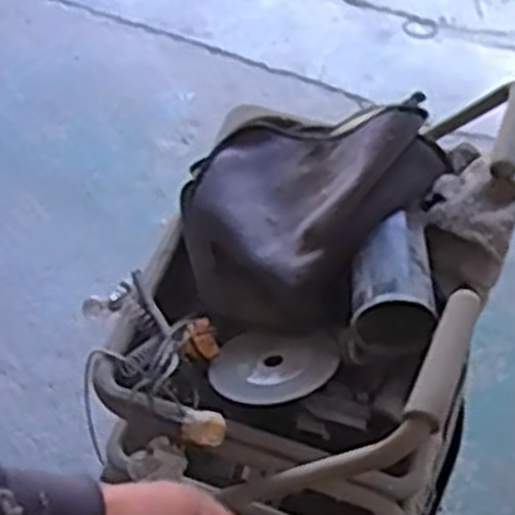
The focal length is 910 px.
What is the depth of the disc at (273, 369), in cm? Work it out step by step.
Edge pixels: (208, 369), (338, 368)
Physical size: about 10.5 cm
Apparent size = sqrt((338 - 208)^2 + (369 - 368)^2) = 130 px
Depth = focal length * physical size / apparent size = 910 * 10.5 / 130 = 73.5 cm
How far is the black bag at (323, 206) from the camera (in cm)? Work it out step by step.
Edge pixels: (190, 172), (449, 171)
Physical size: about 22.2 cm
Apparent size = sqrt((449 - 190)^2 + (172 - 171)^2) = 259 px
Depth = focal length * physical size / apparent size = 910 * 22.2 / 259 = 78.0 cm
